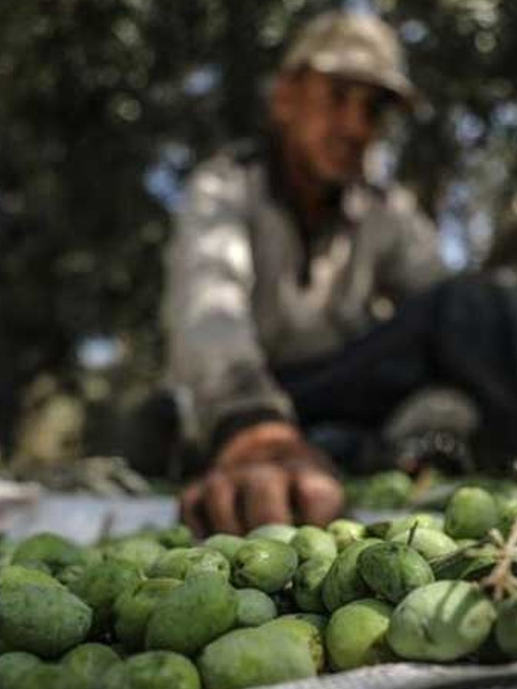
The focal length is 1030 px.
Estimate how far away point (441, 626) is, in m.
0.230
